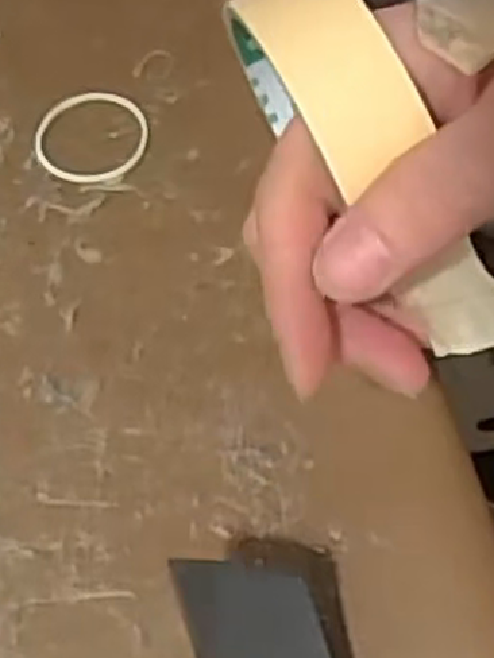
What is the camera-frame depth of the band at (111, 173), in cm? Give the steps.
Edge pixels: (33, 139), (150, 139)
True size across the line of sight: about 4.2 cm
Apparent size = 150 - 33 = 117 px
Focal length: about 1070 px
Depth = focal length * true size / apparent size = 1070 * 4.2 / 117 = 38.4 cm
